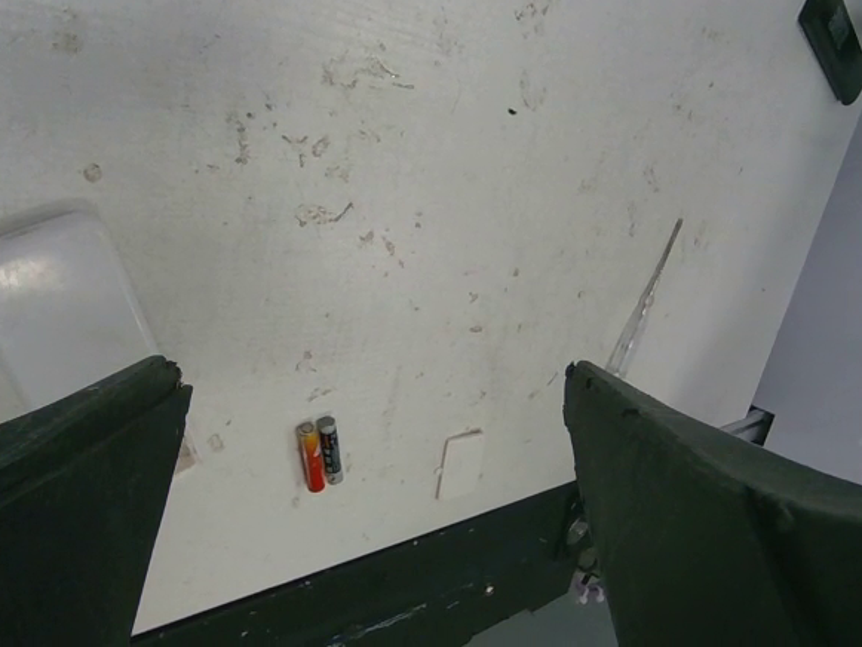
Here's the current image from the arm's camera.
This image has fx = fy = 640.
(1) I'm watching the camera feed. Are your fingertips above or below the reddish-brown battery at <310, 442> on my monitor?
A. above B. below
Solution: A
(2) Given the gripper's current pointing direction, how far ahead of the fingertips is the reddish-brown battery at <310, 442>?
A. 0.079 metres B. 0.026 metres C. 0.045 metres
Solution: A
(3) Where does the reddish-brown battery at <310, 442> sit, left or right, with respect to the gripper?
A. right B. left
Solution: B
